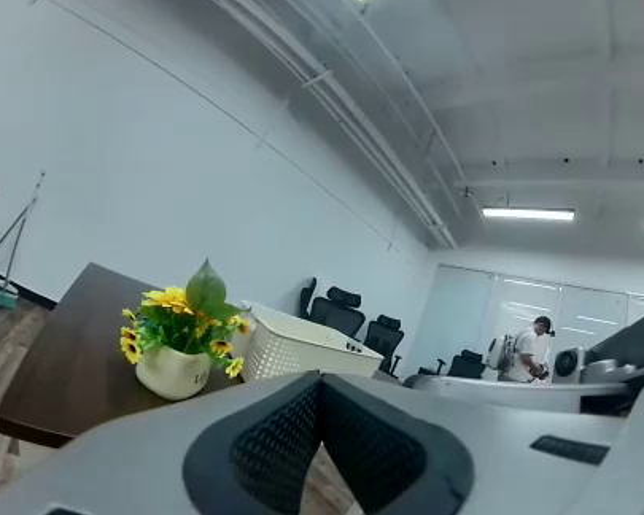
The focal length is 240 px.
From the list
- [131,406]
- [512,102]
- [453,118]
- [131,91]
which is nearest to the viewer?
[131,406]

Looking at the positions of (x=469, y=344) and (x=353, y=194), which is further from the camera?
(x=469, y=344)

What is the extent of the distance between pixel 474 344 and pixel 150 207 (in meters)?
4.445

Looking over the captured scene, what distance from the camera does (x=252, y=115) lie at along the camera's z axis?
79.79 inches

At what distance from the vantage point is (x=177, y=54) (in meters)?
1.483

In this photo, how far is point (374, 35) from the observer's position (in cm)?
144.5

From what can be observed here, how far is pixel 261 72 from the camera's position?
198.7cm

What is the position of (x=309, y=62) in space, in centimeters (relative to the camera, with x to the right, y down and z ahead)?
(-11.1, -165.6, 169.1)

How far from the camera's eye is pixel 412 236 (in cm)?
402.4

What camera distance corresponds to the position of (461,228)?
4.096 meters

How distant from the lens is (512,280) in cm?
321.9

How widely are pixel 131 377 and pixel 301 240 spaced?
230.1 cm

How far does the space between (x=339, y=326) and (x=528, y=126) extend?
3285 mm

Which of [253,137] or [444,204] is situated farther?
[444,204]

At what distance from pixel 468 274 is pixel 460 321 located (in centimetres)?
83.4

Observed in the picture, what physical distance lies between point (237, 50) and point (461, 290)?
453.1 centimetres

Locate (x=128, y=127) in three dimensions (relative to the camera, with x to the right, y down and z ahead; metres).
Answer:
(-1.497, -0.988, 1.407)

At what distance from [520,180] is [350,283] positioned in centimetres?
281.9

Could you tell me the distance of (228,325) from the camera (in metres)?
0.361

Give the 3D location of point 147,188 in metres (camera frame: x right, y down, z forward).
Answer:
(-1.371, -0.535, 1.596)

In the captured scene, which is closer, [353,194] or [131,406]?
[131,406]

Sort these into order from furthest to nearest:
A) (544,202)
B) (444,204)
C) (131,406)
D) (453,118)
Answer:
(444,204)
(544,202)
(453,118)
(131,406)

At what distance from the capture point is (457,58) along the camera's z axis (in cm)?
191.0
